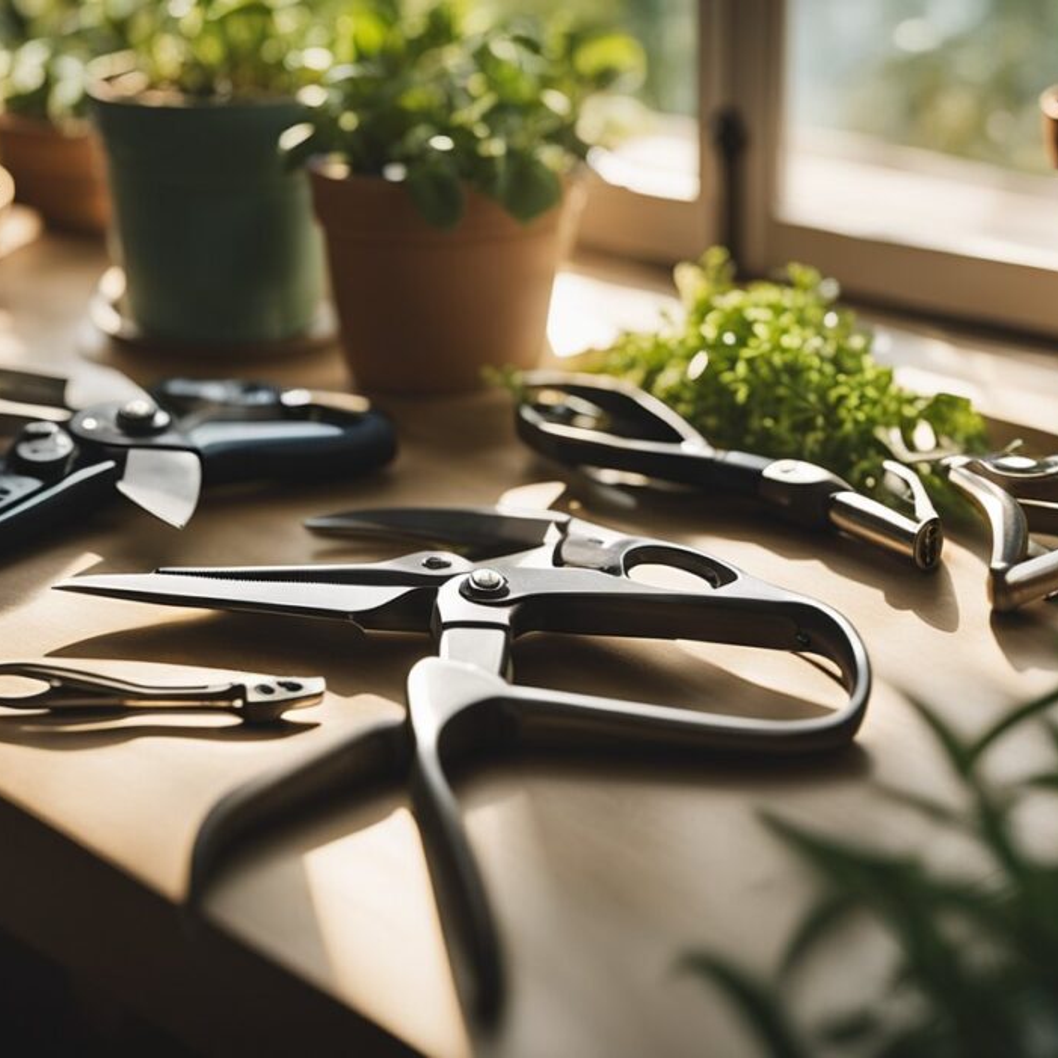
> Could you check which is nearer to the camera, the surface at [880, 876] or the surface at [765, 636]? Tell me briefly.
The surface at [880, 876] is nearer.
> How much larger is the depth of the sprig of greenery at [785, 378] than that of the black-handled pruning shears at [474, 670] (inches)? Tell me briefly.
The sprig of greenery at [785, 378] sits 6.0 inches further back.
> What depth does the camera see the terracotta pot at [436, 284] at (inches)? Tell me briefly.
Its depth is about 37.2 inches.
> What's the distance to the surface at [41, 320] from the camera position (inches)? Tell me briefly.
The depth is 42.7 inches.
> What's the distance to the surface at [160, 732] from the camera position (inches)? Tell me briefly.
It's roughly 28.7 inches from the lens.
